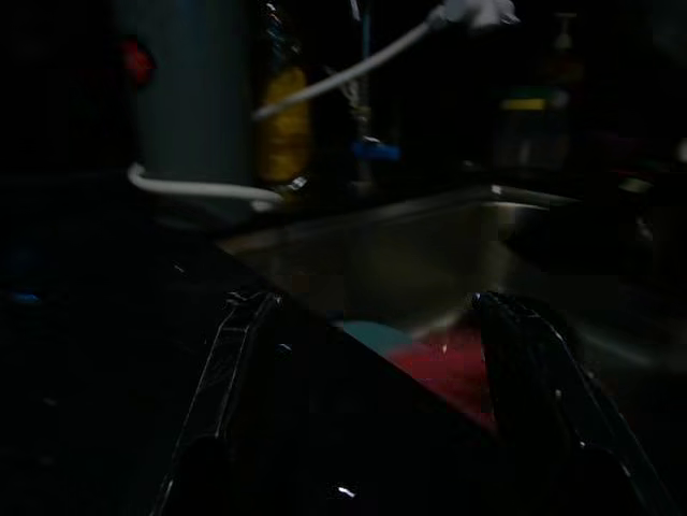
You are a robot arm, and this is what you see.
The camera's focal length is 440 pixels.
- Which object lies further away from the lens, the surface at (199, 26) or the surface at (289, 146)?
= surface at (289, 146)
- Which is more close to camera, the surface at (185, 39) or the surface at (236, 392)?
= surface at (236, 392)
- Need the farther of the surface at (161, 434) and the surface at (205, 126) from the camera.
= surface at (205, 126)
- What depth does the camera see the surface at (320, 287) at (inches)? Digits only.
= 21
